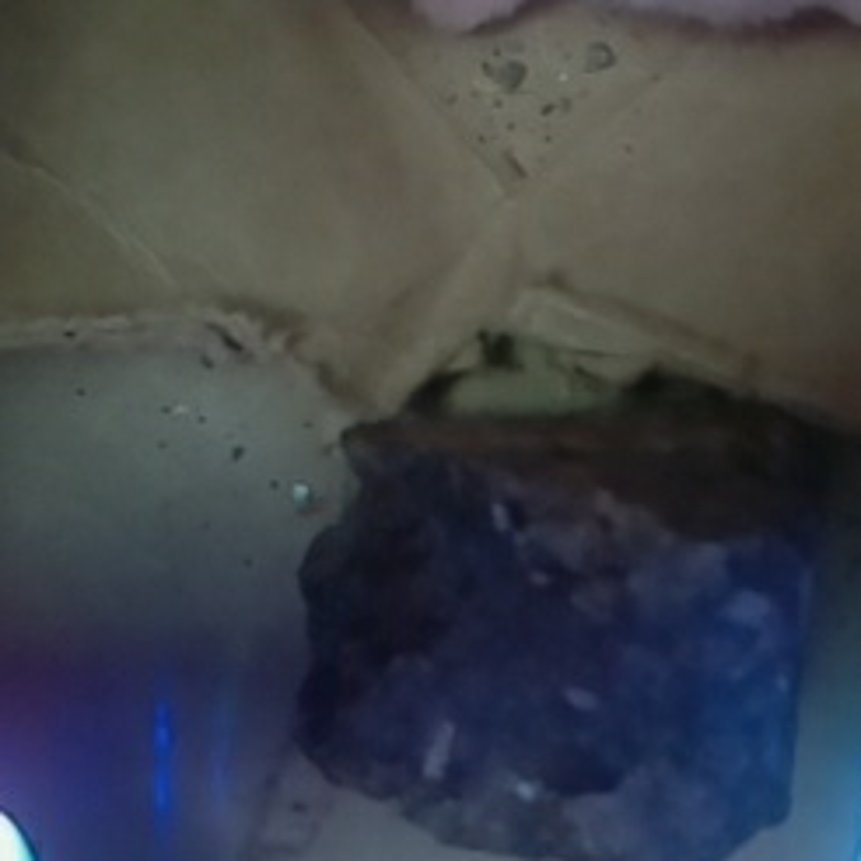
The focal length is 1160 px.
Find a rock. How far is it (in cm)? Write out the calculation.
Location: (558, 607)
Edges: (526, 854), (577, 419)
Size in the image = sqrt((577 - 526)^2 + (854 - 419)^2) = 438 px
Real size ≈ 2.9 cm
Distance = focal length * real size / size in the image = 1160 * 2.9 / 438 = 7.7 cm
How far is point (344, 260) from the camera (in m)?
0.094
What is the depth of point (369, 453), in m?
0.082
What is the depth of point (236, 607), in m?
0.097
